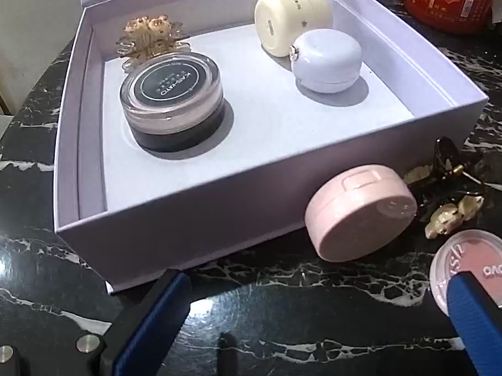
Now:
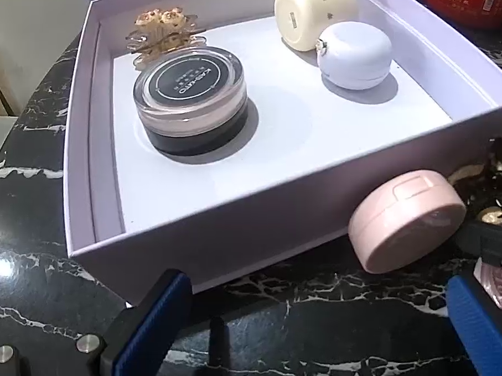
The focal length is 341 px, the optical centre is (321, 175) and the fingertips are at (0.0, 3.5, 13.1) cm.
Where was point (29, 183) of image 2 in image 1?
[24, 176]
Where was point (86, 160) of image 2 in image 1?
[75, 153]
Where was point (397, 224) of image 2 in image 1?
[344, 213]
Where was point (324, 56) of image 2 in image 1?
[296, 62]
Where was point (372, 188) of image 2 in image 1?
[326, 179]
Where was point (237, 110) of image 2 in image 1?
[213, 111]
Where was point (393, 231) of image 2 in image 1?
[340, 220]
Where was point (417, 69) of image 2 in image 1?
[386, 73]
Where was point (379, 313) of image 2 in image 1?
[335, 299]
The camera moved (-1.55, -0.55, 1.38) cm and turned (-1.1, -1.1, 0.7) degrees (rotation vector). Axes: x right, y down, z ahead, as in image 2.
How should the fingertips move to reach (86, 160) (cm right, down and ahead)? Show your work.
Same point in image 1: (75, 153)
Lens distortion: too large to triangulate
Depth by eye ≈ 13.0 cm
Right of the camera ≈ -10.8 cm
Down from the camera ≈ -0.7 cm
Offset = (right, down, depth) - fingertips = (-10.8, -0.7, 13.0) - (0.0, 3.5, 13.1) = (-10.8, -4.2, -0.1) cm
Between the fingers? no
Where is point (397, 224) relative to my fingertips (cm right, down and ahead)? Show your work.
Same point in image 1: (344, 213)
Lens distortion: small
Corrected for the turn = (344, 213) rotated by (1.1, 1.1, -0.7) degrees = (351, 206)
Shift in x = 351 - 397 = -46 px
Pixels from centre = 351 - 321 = 30 px
Depth = (focal length * move right - pixels from centre * move ahead) / shift = (341 * (-1.55) - 30 * 1.38) / (-46) = (-528.55 - 41.4) / (-46) = -569.95 / (-46) = 12.4 cm
Right of the camera = (x - centre x) * depth / focal length = (397 - 321) * 12.4 / 341 = 2.8 cm
Down from the camera = (y - centre y) * depth / focal length = (224 - 175) * 12.4 / 341 = 1.8 cm
Offset = (right, down, depth) - fingertips = (2.8, 1.8, 12.4) - (0.0, 3.5, 13.1) = (2.8, -1.7, -0.7) cm
Between the fingers? maybe
